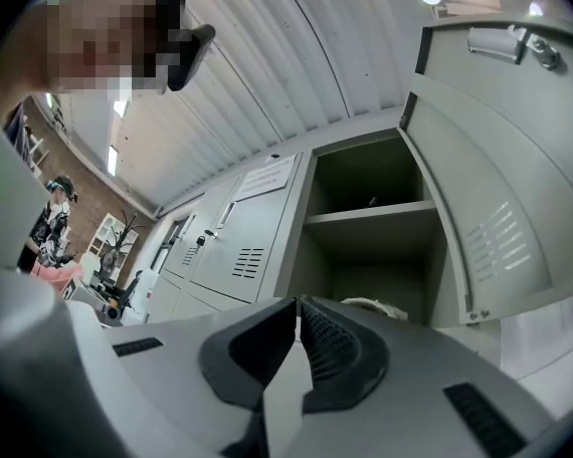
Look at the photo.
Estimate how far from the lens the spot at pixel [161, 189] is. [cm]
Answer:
Maybe 309.1 centimeters.
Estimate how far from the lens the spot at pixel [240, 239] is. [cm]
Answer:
Maybe 34.9 centimeters.
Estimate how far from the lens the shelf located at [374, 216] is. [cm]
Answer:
Maybe 26.6 centimeters.
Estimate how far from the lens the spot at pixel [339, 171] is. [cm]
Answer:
Maybe 44.0 centimeters.
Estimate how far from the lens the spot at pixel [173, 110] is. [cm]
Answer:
Maybe 136.6 centimeters.
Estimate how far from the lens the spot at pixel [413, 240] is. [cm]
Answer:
Maybe 29.6 centimeters.
